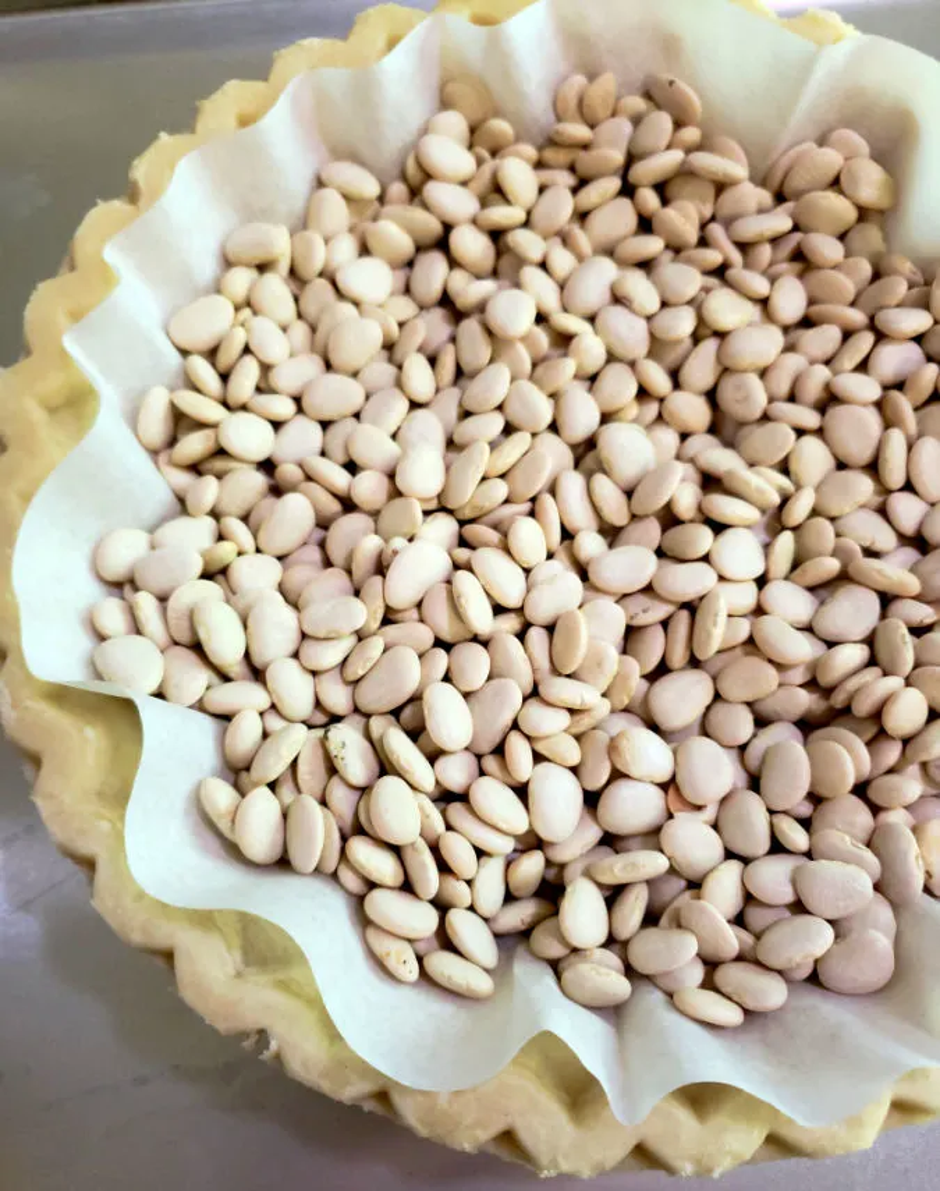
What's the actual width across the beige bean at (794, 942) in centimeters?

0.9 cm.

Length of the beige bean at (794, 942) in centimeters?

1.5 cm.

